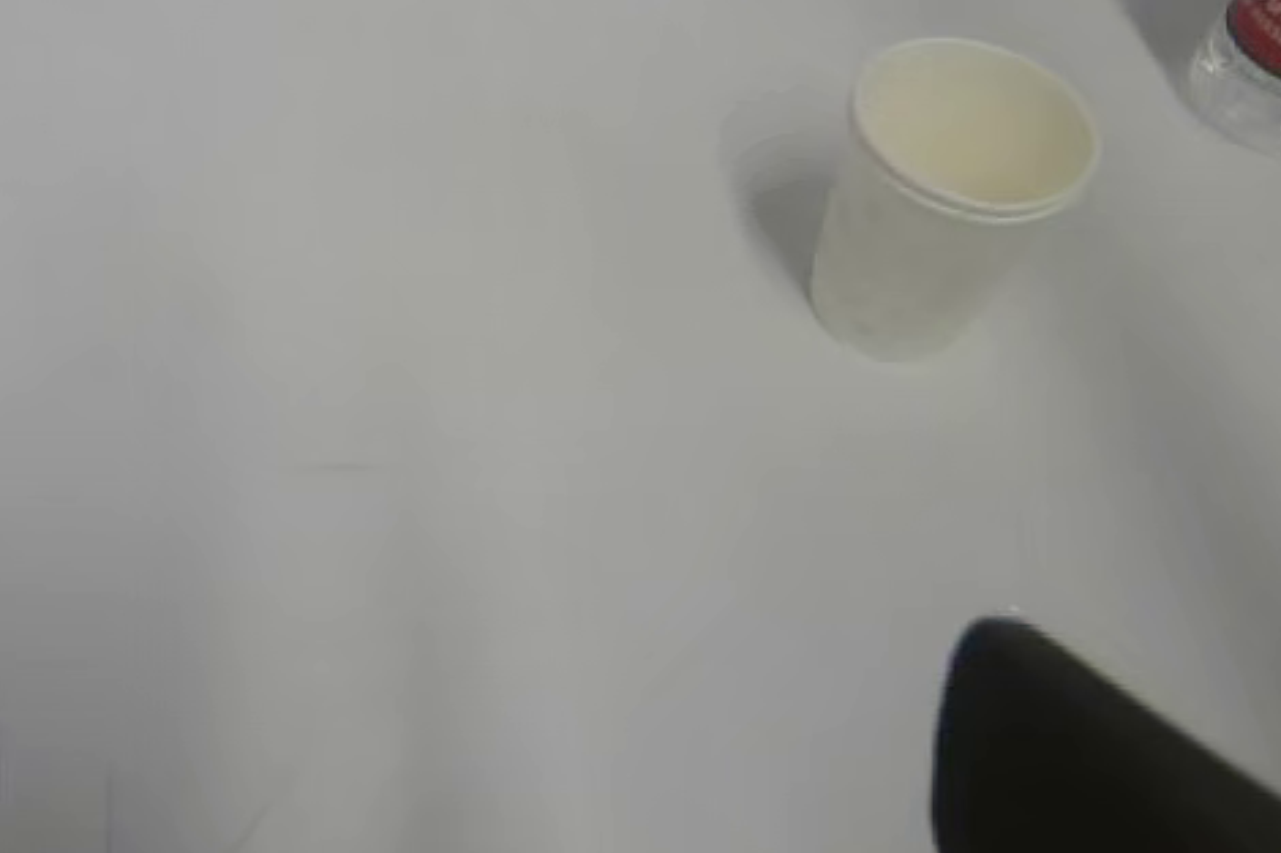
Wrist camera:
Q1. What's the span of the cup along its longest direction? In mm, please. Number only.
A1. 101

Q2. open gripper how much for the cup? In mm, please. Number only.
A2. 61

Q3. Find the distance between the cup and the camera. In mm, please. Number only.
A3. 426

